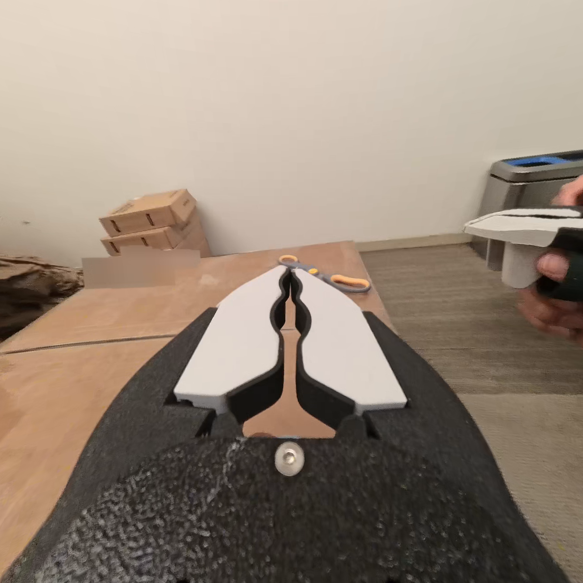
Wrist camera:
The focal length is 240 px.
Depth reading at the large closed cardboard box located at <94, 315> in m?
0.450 meters.
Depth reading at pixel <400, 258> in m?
1.266 meters.
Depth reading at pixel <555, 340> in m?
0.731 meters.
